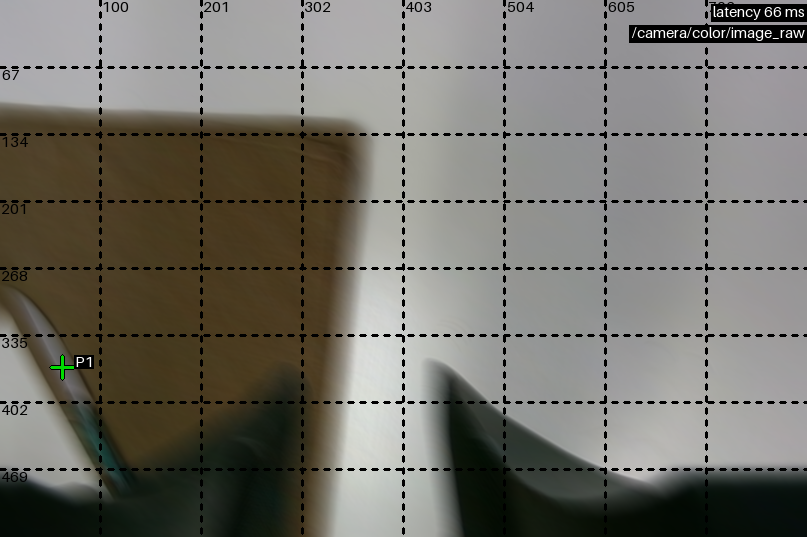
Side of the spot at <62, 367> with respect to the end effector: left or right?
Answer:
left
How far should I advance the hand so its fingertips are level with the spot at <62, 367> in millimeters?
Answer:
155 millimetres
